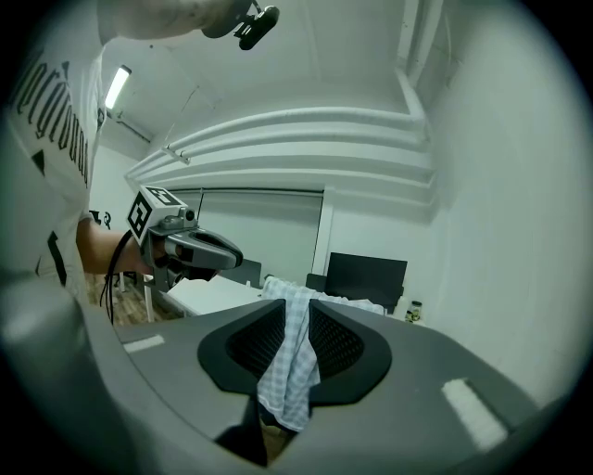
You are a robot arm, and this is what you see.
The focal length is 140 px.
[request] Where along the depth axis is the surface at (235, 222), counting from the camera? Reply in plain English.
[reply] It's roughly 158 cm from the lens.
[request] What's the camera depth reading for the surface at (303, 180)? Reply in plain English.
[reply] Around 124 cm.
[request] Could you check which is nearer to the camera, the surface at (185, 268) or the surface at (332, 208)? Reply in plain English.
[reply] The surface at (185, 268), by the look of it.
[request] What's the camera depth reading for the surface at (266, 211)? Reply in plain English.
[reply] 149 cm or so.
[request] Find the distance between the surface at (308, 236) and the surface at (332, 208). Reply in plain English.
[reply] Roughly 37 cm.
